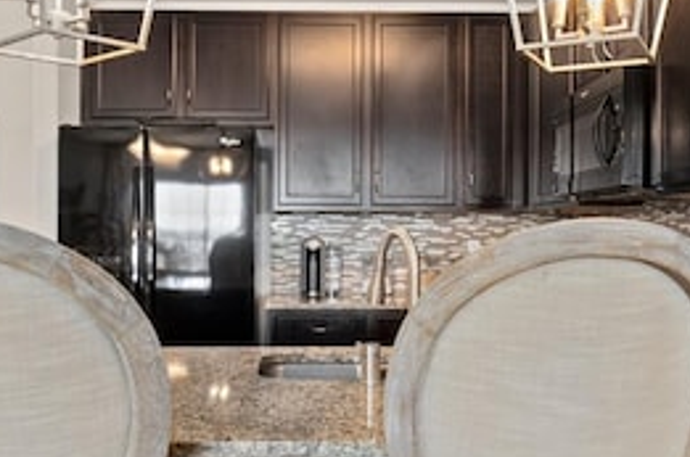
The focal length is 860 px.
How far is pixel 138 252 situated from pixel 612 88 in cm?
211

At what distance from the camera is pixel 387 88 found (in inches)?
170

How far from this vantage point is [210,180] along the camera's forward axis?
12.8ft

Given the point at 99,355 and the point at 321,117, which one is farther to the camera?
the point at 321,117

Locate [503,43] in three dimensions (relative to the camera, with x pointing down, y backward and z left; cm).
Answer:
(-93, -435, -79)

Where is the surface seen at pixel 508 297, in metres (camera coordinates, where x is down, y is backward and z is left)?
(0.08, -0.95, -0.18)

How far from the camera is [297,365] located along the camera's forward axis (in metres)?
2.02

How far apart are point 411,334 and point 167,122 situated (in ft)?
11.3

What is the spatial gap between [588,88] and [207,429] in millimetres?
2510

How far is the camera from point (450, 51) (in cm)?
434

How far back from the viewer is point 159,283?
3866 millimetres

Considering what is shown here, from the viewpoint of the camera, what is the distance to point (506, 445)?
1001 mm

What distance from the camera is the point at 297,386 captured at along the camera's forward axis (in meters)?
1.64

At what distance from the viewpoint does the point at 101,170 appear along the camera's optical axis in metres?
3.86

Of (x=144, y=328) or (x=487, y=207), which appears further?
(x=487, y=207)

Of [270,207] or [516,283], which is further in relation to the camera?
[270,207]

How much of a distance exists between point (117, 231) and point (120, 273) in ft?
0.63

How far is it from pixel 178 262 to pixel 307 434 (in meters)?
2.75

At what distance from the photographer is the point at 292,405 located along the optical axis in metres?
1.45

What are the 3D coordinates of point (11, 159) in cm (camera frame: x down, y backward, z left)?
(-36, -449, 176)

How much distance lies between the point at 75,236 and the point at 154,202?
1.28ft
